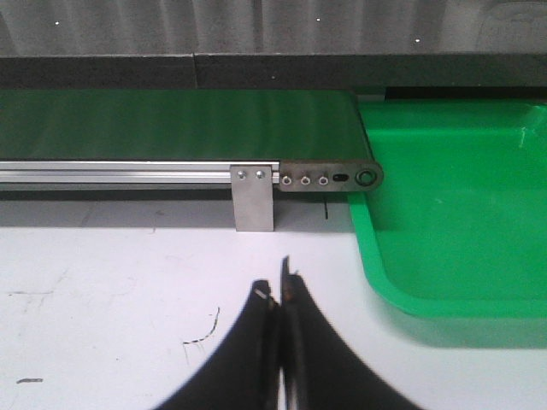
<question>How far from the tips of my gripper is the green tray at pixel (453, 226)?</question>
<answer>Approx. 11.5 in</answer>
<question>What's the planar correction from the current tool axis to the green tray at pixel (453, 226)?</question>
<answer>Right 6.0 in; down 3.3 in</answer>
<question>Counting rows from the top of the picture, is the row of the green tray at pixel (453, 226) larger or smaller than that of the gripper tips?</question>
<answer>Smaller</answer>
